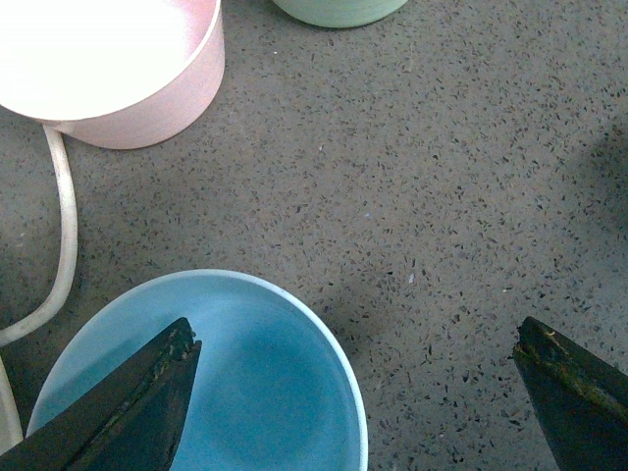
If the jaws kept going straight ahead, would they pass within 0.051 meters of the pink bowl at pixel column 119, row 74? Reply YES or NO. NO.
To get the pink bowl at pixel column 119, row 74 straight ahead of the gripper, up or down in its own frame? Up.
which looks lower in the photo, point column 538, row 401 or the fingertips Point column 538, row 401.
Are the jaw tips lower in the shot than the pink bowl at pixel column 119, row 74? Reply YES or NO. YES.
